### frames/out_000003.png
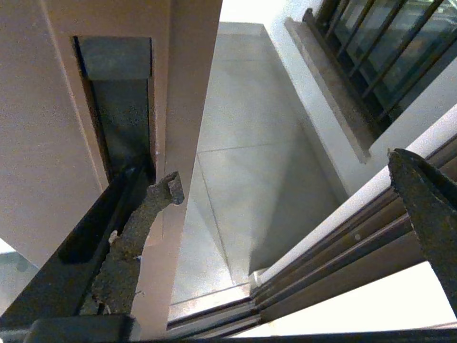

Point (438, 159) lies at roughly 35 cm from the camera.
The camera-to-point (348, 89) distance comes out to 141 cm.
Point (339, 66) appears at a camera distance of 146 cm.
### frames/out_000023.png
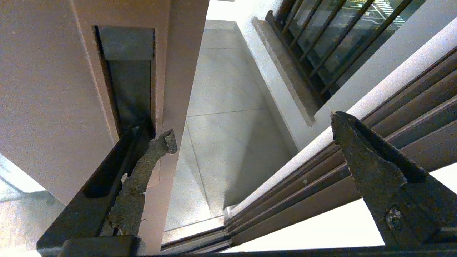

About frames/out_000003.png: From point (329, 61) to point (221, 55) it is 56 cm.
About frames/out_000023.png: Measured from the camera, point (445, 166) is 31 cm away.
